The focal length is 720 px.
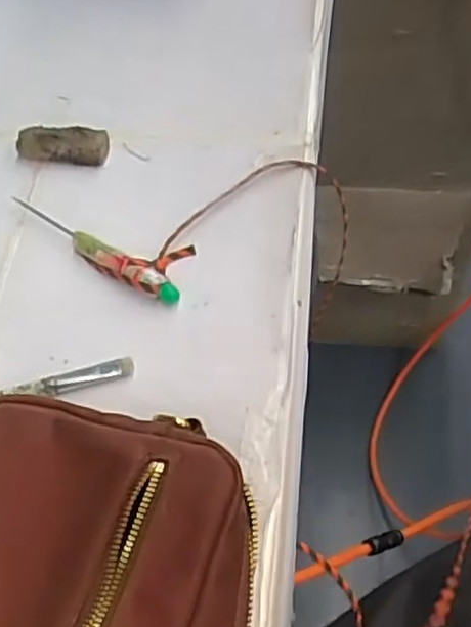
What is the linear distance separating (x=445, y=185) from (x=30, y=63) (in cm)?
54.3

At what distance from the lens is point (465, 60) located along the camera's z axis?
2.495 feet

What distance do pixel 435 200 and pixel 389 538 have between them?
50.6 centimetres

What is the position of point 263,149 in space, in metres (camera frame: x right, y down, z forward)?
(0.018, -0.094, 0.434)

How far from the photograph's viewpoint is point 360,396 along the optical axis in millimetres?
1196

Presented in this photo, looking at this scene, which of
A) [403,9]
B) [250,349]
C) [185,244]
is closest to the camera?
[250,349]

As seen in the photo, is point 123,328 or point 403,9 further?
point 403,9

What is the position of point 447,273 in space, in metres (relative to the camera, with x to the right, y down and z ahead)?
(0.291, -0.051, 0.971)

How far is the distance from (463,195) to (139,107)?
0.49 meters

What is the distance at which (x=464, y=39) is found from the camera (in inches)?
29.00

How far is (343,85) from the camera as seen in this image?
0.79 metres

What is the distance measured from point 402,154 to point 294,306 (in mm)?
565

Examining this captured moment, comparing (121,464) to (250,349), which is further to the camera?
(250,349)

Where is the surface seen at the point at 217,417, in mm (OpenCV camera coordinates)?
(-8, 50, 335)

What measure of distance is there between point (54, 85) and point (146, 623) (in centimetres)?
46.6

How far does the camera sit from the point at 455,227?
37.40 inches

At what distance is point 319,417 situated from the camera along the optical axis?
117.7 cm

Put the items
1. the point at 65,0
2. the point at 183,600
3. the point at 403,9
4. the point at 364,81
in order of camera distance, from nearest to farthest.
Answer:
the point at 183,600 → the point at 65,0 → the point at 403,9 → the point at 364,81

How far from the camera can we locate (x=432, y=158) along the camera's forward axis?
34.59 inches

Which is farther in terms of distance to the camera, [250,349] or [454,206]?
[454,206]

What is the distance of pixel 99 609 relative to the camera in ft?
0.77

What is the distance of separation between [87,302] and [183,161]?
0.11m

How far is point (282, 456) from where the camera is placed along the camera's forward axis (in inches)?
12.79
